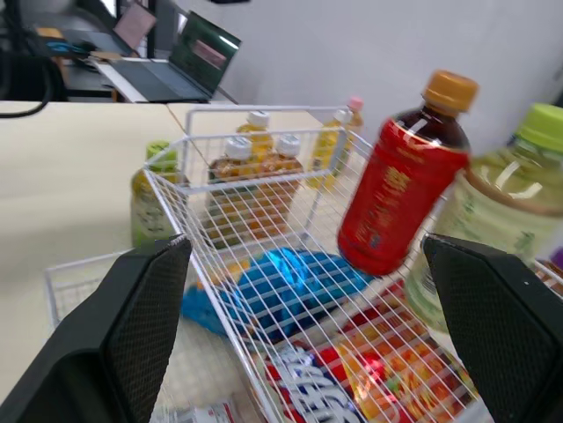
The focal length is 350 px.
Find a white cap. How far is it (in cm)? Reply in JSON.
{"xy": [239, 145], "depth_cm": 37.9}
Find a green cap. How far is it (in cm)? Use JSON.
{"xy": [540, 128], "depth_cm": 17.2}
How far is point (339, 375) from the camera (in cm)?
25.5
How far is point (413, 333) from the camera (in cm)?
29.8
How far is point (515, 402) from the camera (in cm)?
6.6
